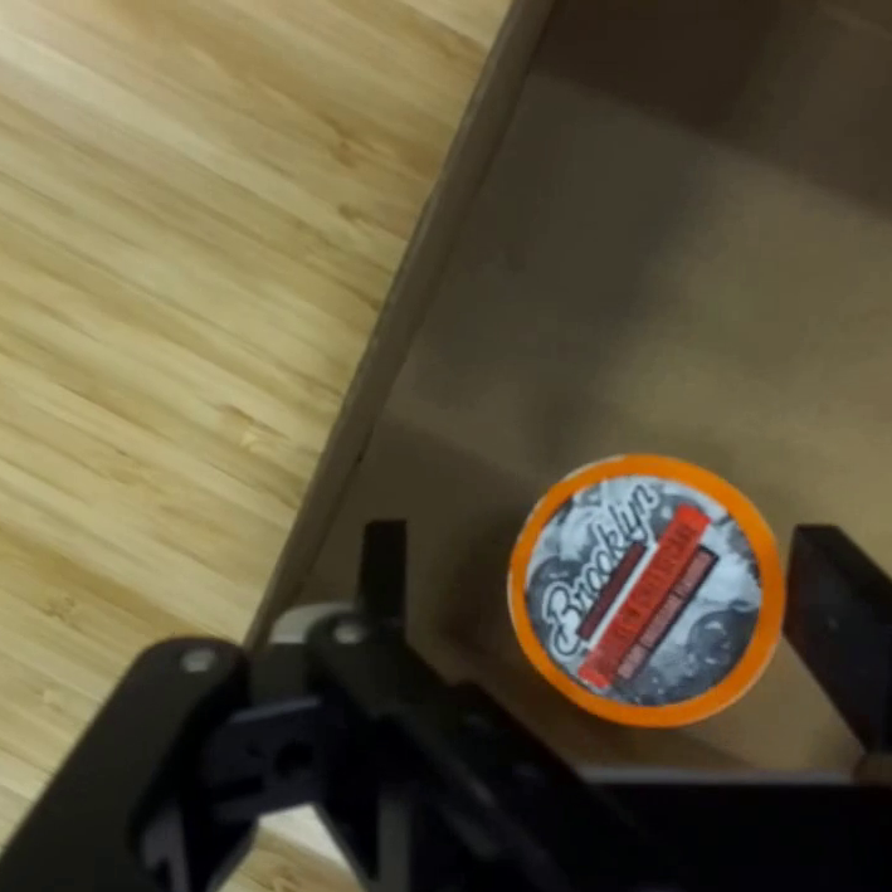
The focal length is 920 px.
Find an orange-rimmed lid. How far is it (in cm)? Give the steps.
Position in the image: (646, 570)
Edge pixels: (515, 544), (777, 637)
Size in the image = sqrt((777 - 515)^2 + (637 - 544)^2) = 278 px
True size: about 5.0 cm
Depth = focal length * true size / size in the image = 920 * 5.0 / 278 = 16.5 cm
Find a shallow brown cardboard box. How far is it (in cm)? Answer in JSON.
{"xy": [814, 262], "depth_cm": 20.9}
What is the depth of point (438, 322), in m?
0.215
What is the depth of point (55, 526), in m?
0.226
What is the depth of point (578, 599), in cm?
17.0
